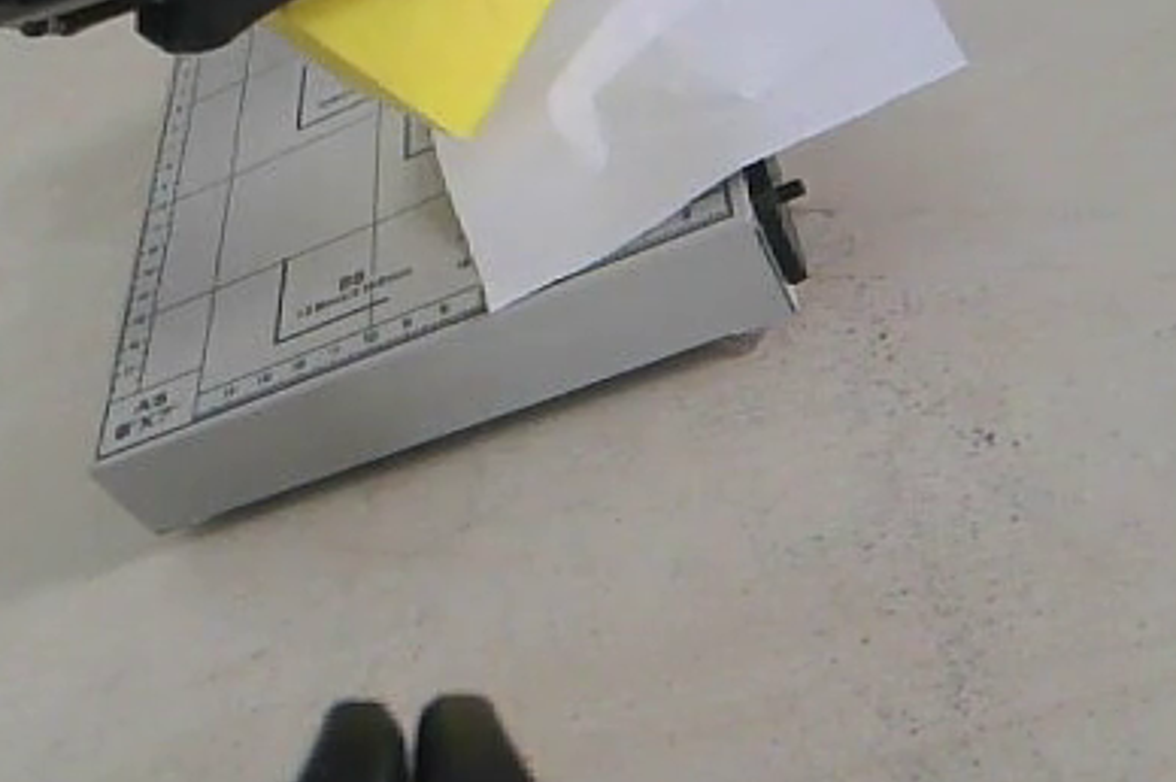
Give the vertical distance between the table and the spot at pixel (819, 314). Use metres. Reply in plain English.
Relative to the table, the height of the spot at pixel (819, 314) is 0.000 meters.
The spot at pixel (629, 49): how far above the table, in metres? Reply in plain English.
Relative to the table, the height of the spot at pixel (629, 49) is 0.043 meters.
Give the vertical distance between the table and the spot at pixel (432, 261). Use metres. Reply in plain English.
Relative to the table, the height of the spot at pixel (432, 261) is 0.039 meters.
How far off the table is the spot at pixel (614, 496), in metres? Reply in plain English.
Measured up from the table, the spot at pixel (614, 496) is at 0.000 meters.
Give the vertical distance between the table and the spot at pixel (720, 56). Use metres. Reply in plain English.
The spot at pixel (720, 56) is 0.043 meters above the table.
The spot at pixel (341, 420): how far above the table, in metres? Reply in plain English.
Measured up from the table, the spot at pixel (341, 420) is at 0.024 meters.
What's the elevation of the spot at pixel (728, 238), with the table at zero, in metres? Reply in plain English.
Measured up from the table, the spot at pixel (728, 238) is at 0.035 meters.
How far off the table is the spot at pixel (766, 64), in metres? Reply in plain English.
Relative to the table, the height of the spot at pixel (766, 64) is 0.044 meters.
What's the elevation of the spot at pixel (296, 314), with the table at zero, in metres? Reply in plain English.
Relative to the table, the height of the spot at pixel (296, 314) is 0.038 meters.
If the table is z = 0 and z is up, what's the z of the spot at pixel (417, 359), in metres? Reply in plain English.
Measured up from the table, the spot at pixel (417, 359) is at 0.034 meters.
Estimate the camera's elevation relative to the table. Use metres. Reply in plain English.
The lens's height over the table is 0.251 meters.
